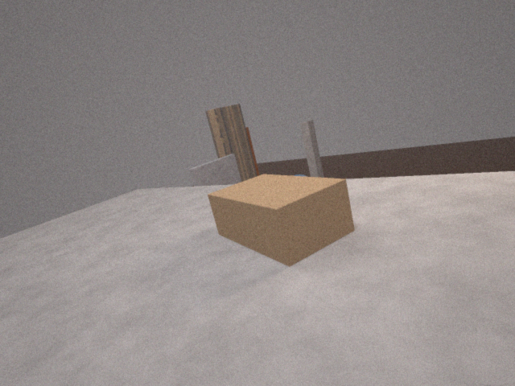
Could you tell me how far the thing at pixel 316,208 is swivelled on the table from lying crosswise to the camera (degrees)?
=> 57 deg
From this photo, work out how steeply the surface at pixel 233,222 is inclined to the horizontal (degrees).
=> 90 deg
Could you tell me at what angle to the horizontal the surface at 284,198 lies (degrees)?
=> 0 deg
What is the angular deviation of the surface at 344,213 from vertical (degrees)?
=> 0 deg
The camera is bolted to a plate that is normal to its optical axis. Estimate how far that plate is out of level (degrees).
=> 76 deg
